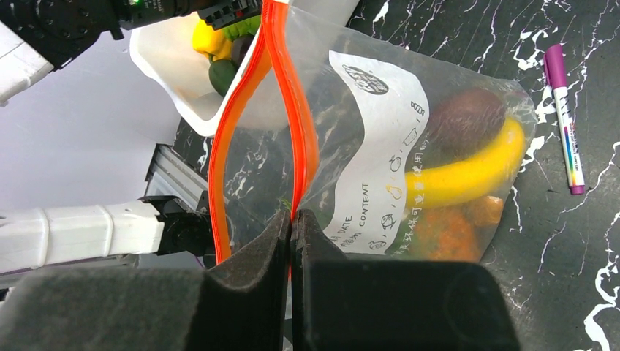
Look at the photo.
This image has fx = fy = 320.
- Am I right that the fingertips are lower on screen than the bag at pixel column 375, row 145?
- Yep
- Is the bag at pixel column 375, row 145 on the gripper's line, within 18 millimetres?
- Nope
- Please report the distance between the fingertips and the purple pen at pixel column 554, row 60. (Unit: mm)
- 308 millimetres
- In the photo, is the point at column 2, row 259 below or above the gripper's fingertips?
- Below
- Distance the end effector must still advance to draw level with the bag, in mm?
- 36 millimetres
